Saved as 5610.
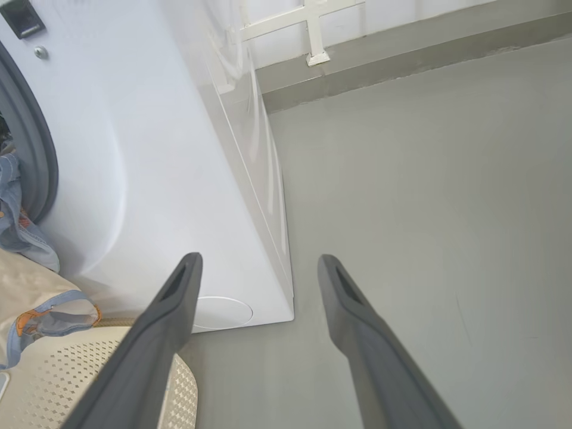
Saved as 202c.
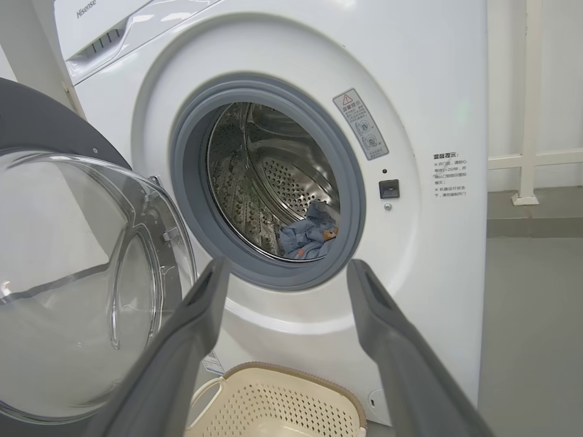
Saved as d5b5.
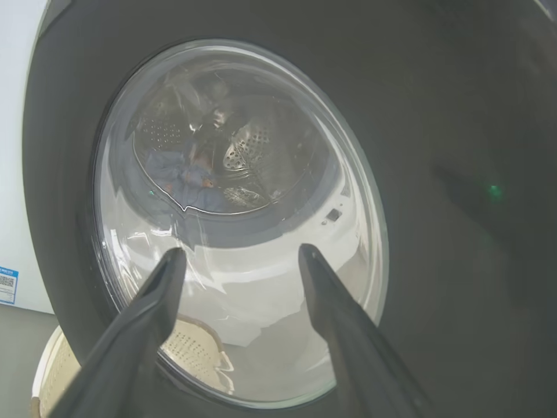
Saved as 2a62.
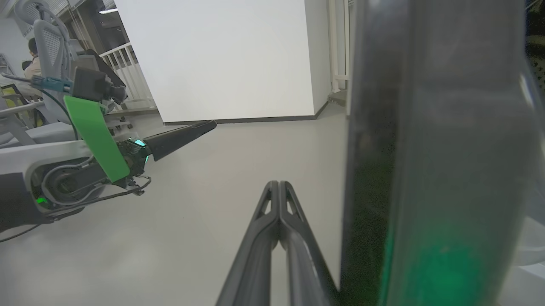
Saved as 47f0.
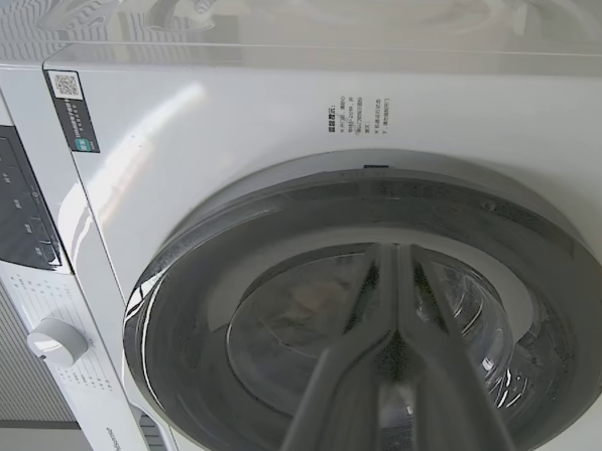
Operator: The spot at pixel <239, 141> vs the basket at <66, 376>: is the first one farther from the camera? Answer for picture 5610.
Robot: No
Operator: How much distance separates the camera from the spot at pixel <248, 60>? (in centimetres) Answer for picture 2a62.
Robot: 127.5 cm
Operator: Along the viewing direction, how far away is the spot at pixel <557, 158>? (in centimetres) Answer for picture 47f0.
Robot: 33.9 cm
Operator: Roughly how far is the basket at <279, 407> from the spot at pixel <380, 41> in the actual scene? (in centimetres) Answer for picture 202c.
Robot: 56.4 cm
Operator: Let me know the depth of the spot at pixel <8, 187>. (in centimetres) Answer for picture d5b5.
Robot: 31.1 cm
